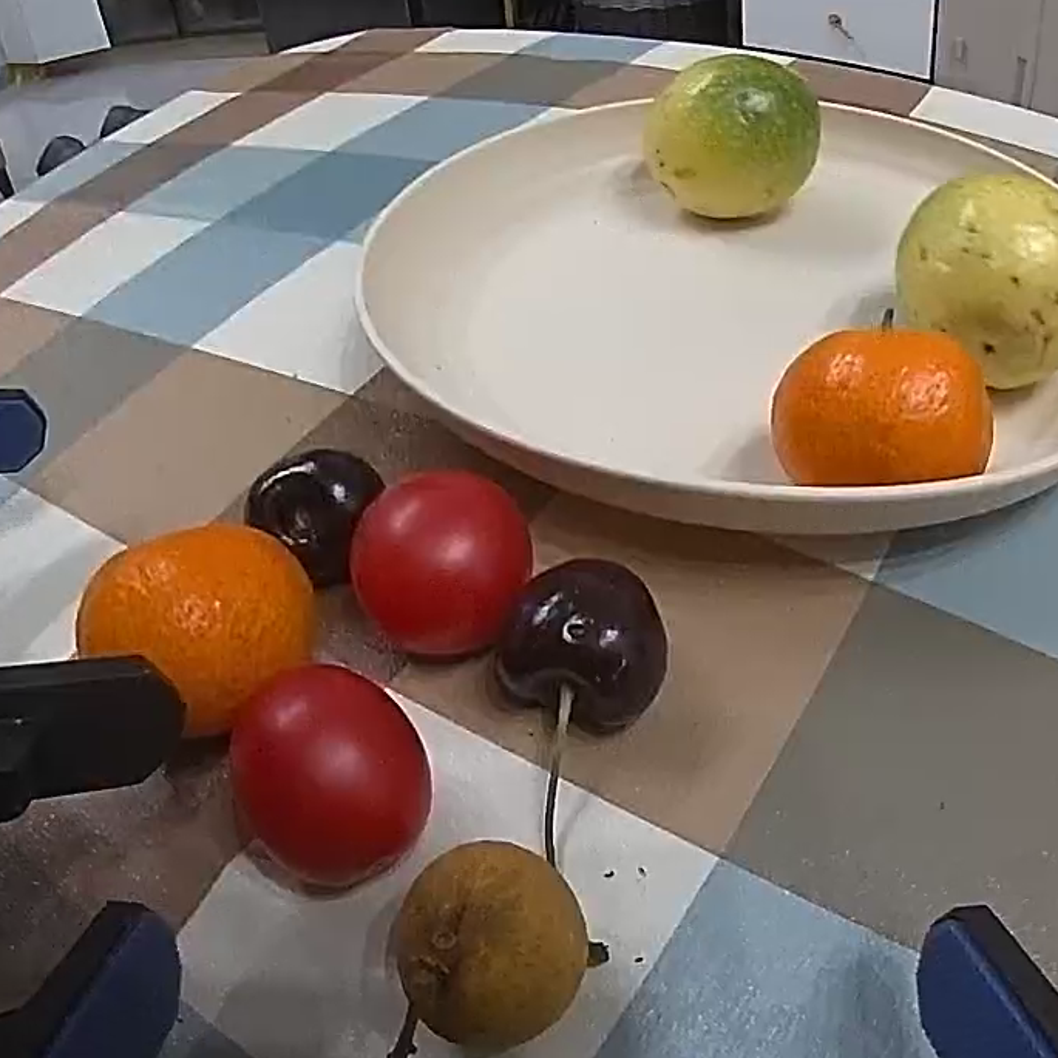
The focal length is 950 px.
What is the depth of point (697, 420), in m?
0.20
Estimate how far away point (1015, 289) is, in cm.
16.4
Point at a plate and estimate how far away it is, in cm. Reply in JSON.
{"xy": [609, 340], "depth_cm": 22.1}
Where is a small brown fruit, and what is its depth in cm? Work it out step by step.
Position in the image: (488, 939)
Edge pixels: (394, 953), (588, 956)
Apparent size = √((588 − 394)² + (956 − 953)²) = 194 px
Actual size ≈ 2.5 cm
Depth = focal length × actual size ÷ apparent size = 950 × 2.5 ÷ 194 = 12.2 cm
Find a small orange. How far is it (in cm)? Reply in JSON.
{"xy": [867, 402], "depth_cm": 14.8}
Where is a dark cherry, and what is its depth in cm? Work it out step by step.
Position in the image: (583, 626)
Edge pixels: (513, 610), (665, 671)
Apparent size = √((665 − 513)² + (671 − 610)²) = 164 px
Actual size ≈ 2.5 cm
Depth = focal length × actual size ÷ apparent size = 950 × 2.5 ÷ 164 = 14.5 cm
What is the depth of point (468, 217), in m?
0.25
